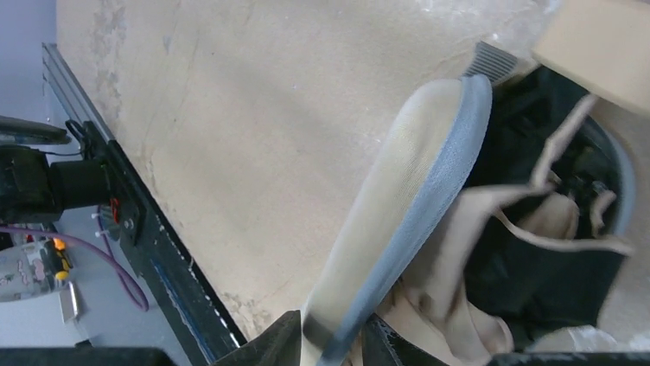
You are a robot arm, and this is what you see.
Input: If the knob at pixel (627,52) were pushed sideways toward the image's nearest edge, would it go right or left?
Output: right
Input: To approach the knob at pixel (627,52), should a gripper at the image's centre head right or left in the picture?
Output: right
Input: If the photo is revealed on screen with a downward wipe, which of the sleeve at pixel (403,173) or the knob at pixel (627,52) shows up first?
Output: the knob
